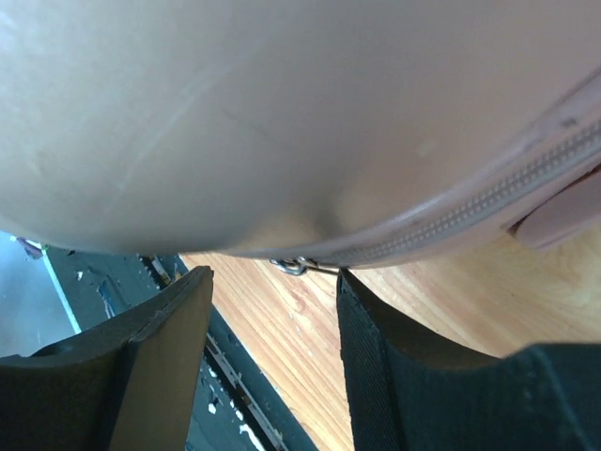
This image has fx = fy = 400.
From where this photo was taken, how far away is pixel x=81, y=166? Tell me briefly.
Pixel x=81, y=166 sits about 74 millimetres away.
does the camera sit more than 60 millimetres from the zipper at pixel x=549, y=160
yep
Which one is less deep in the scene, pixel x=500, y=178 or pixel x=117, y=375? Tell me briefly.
Pixel x=117, y=375, I think.
